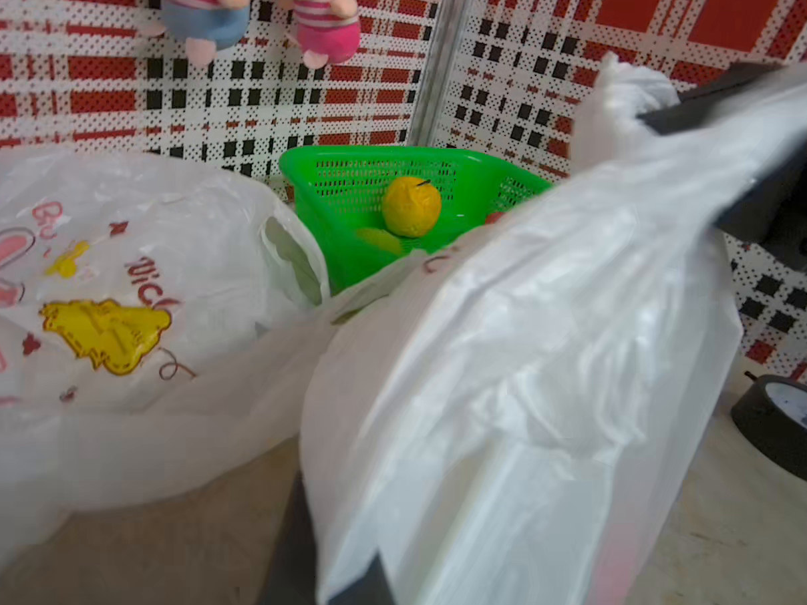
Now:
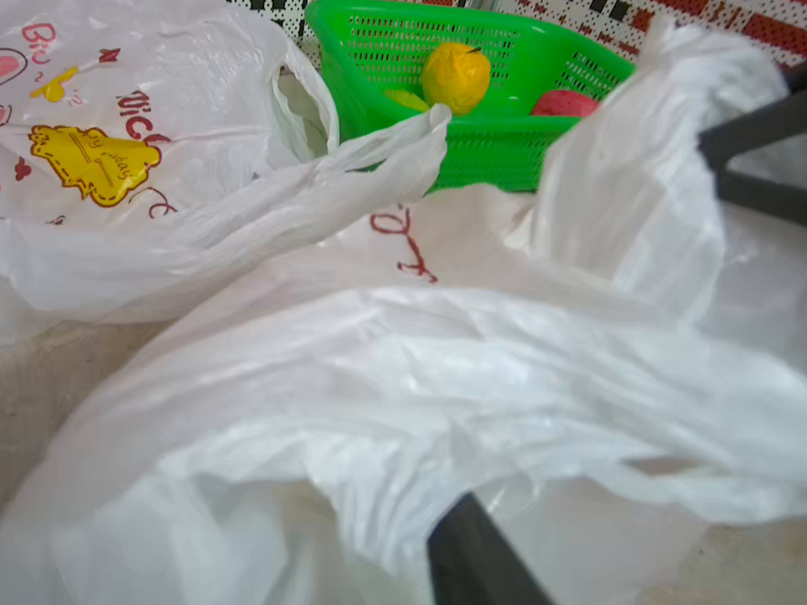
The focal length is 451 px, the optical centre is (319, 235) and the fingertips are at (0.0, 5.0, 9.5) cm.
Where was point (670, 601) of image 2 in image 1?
out of view
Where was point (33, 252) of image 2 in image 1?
[82, 447]
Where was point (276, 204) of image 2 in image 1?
[291, 357]
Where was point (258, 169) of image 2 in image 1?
[260, 319]
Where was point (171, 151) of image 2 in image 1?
[179, 312]
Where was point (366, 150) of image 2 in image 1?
[361, 294]
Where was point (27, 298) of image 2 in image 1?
[76, 494]
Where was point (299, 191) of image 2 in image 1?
[309, 342]
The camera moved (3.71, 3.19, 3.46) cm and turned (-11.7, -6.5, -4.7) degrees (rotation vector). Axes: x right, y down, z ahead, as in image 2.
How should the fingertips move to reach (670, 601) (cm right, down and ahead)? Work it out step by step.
Same point in image 1: out of view, so can't triangulate
Depth ≈ 21.9 cm
Right of the camera ≈ 17.1 cm
Down from the camera ≈ 16.8 cm
From the fingertips = (right, down, depth) − fingertips = (17.1, 16.8, 21.9) − (0.0, 5.0, 9.5) = (17.1, 11.8, 12.4) cm
Between the fingers? no
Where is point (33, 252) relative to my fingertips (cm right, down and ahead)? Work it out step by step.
Same point in image 1: (82, 447)
Lens distortion: small
With the camera's turn undone = (82, 447) rotated by (11.7, 6.5, 4.7) degrees = (146, 320)
Parallax in x = 146 − 33 = 113 px
Pixels from centre = 146 − 319 = -173 px
Depth = (focal length × move right − pixels from centre × move ahead) / parallax = (451 × 3.71 − (-173) × 3.46) / 113 = (1673.21 − (-598.58)) / 113 = 2271.79 / 113 = 20.1 cm
Right of the camera = (x − centre x) × depth / focal length = (33 − 319) × 20.1 / 451 = -12.7 cm
Down from the camera = (y − centre y) × depth / focal length = (252 − 235) × 20.1 / 451 = 0.8 cm
From the fingertips = (right, down, depth) − fingertips = (-12.7, 0.8, 20.1) − (0.0, 5.0, 9.5) = (-12.7, -4.2, 10.6) cm
Between the fingers? no
